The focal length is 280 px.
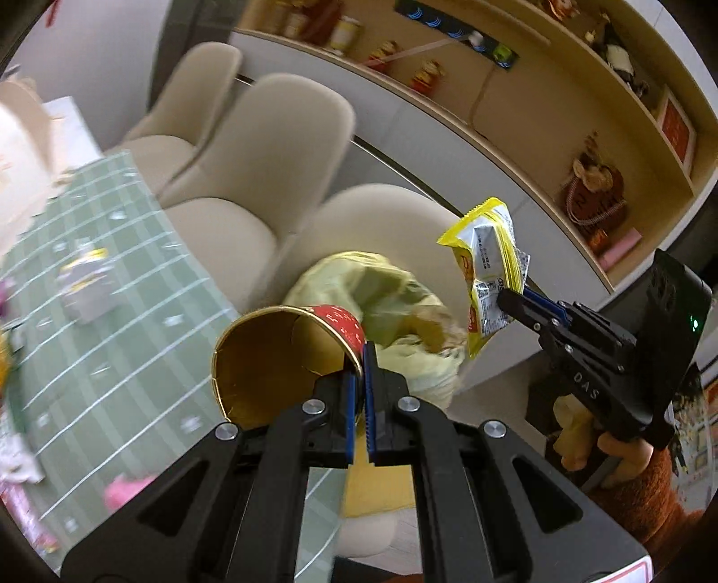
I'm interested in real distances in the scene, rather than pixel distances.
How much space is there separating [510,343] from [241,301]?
86.9 centimetres

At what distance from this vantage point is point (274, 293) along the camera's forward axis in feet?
1.329

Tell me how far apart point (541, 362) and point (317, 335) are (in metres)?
2.313

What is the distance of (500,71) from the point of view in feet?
2.005

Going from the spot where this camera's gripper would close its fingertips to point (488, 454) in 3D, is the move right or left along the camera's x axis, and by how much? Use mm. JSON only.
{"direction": "right", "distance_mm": 34}

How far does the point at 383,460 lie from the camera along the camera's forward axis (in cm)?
6.5

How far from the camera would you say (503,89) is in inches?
25.27

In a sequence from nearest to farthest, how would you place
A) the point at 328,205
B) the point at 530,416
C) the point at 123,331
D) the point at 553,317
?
the point at 553,317 → the point at 123,331 → the point at 328,205 → the point at 530,416

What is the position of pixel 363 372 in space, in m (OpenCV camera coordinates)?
(0.003, 0.033, 0.103)

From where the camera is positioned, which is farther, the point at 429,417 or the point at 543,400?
the point at 543,400

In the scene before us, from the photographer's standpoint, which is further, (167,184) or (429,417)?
(167,184)

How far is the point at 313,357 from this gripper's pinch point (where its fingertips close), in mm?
31

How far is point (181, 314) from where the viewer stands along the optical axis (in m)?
0.242

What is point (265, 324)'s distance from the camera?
0.130m

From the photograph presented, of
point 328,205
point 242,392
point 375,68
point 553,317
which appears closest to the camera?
point 242,392

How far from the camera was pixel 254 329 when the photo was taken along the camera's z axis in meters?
0.126

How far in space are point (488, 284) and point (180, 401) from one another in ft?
0.895

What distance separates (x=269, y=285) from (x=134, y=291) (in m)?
0.211

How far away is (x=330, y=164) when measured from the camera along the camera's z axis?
641 mm

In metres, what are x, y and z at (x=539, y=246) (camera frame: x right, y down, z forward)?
(0.514, -0.113, 0.644)

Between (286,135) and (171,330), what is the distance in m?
0.615

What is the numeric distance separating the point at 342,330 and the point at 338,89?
0.832 m

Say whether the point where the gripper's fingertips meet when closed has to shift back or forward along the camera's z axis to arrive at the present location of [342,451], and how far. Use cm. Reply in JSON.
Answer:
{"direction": "back", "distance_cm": 6.6}

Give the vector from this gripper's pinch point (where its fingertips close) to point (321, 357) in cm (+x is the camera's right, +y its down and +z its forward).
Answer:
(-1.9, 0.5, 1.9)

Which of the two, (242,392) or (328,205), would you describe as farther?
(328,205)

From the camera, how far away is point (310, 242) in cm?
36.9

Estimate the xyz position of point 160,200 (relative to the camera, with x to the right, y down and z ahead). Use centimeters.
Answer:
(-61.7, -27.1, 67.8)
